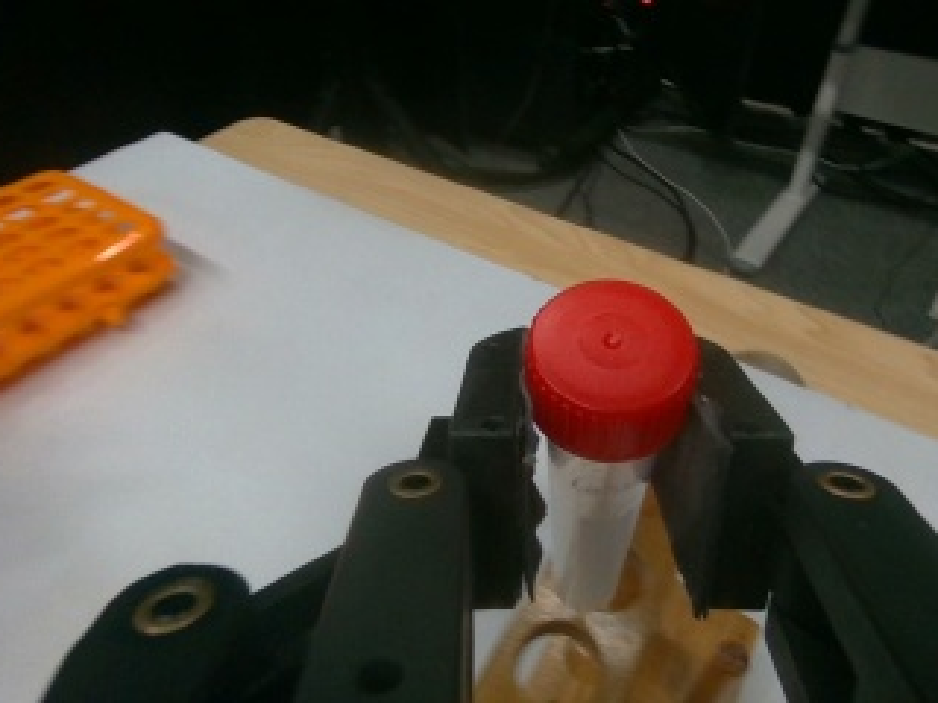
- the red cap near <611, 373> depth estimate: 8 centimeters
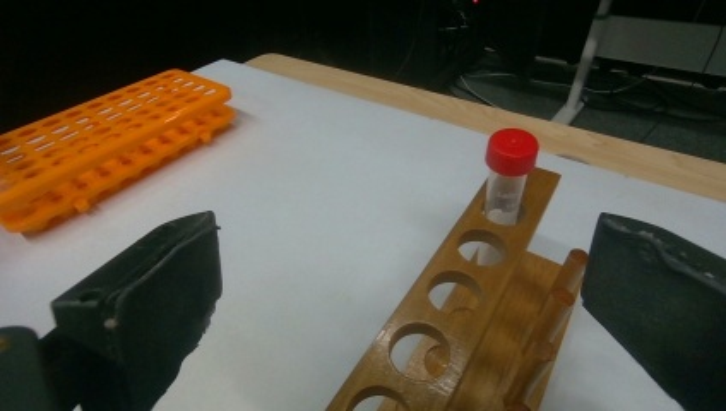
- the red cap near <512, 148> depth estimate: 16 centimeters
